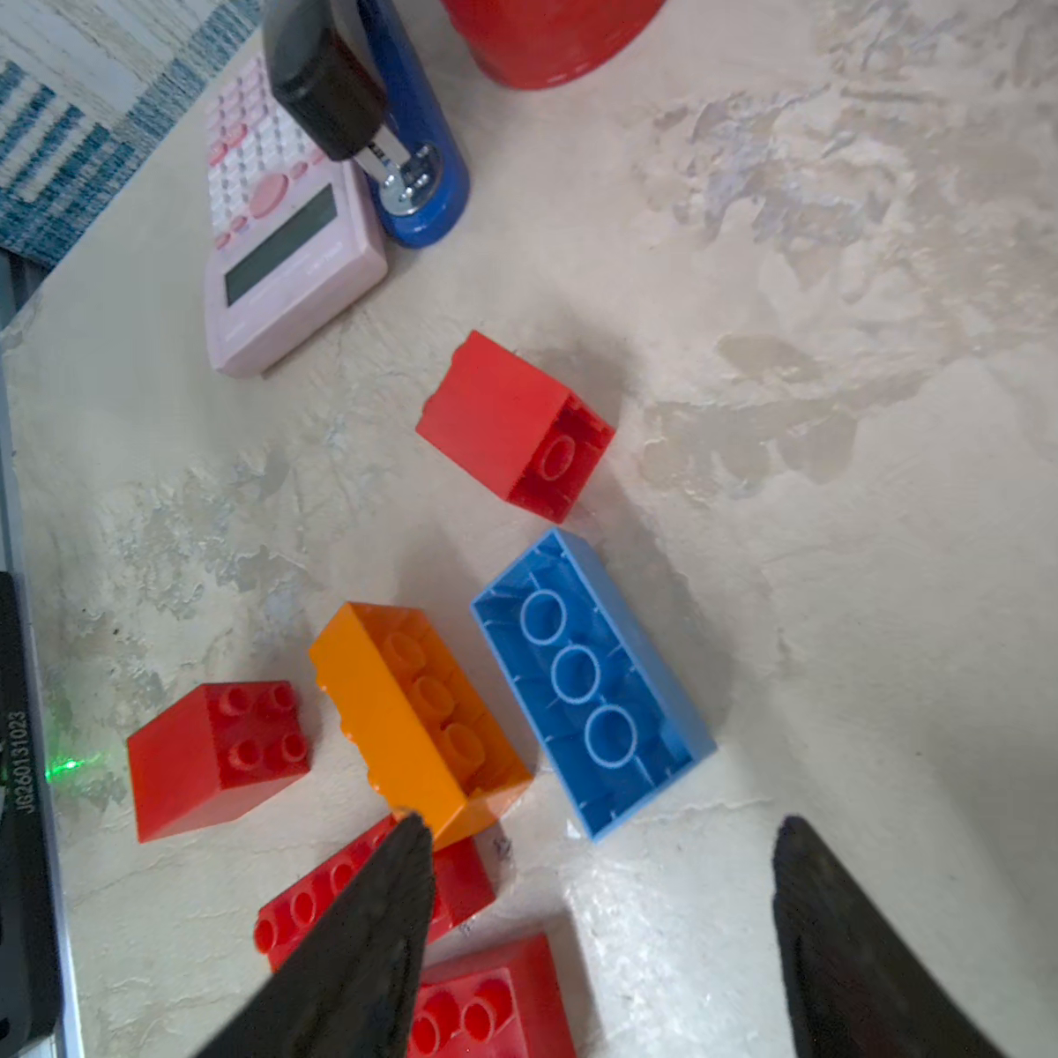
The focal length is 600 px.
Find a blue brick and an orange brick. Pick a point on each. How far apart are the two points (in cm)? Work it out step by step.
Blue brick: at (591, 684), depth ≈ 15.4 cm
Orange brick: at (419, 711), depth ≈ 15.8 cm
Offset across the image ≈ 4.7 cm
Depth offset = 15.8 - 15.4 = 0.4 cm
Total distance = √(offset across the image² + depth offset²) = √(4.7² + 0.4²) = 4.7 cm
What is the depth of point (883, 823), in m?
0.14
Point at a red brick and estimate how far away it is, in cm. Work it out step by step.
Location: (514, 422)
Edge pixels: (440, 385), (590, 477)
Size in the image = √((590 - 440)² + (477 - 385)²) = 176 px
Actual size ≈ 5.0 cm
Depth = focal length × actual size / size in the image = 600 × 5.0 / 176 = 17.0 cm
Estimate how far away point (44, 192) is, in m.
0.38
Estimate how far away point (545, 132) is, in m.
0.21
